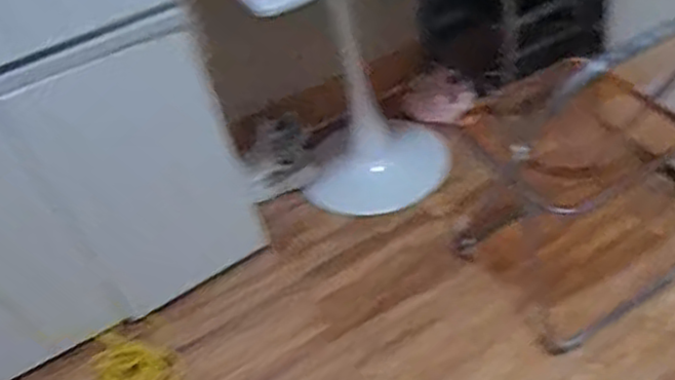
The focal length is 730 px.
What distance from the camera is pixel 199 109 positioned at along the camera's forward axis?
69.33 inches

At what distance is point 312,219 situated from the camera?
6.683 feet

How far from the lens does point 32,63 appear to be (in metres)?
1.463

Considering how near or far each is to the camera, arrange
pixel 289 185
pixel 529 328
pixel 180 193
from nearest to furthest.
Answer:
pixel 529 328
pixel 180 193
pixel 289 185

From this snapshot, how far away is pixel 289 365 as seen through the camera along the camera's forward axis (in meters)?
1.703

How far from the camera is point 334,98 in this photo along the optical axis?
224.5 cm

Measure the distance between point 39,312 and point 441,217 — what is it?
0.975 metres

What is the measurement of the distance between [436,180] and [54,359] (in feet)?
3.391

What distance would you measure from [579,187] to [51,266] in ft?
3.894

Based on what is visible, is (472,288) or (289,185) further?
(289,185)

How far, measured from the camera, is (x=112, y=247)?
1.799 meters

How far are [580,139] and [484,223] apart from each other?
346 millimetres

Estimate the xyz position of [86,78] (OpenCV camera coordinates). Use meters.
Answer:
(-0.467, -0.207, 1.557)

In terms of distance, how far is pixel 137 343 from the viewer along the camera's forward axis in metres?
1.774

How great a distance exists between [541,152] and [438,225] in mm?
373

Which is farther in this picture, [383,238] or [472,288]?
[383,238]

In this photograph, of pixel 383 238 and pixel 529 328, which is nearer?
pixel 529 328

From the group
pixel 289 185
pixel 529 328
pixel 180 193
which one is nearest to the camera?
pixel 529 328

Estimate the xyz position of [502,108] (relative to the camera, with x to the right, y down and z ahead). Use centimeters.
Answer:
(43.3, -21.2, 189.2)

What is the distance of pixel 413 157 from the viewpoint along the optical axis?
6.755ft

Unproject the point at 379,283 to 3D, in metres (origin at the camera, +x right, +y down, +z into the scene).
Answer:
(0.110, 0.236, 1.834)

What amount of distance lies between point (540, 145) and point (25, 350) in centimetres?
126.2

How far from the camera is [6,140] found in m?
1.535
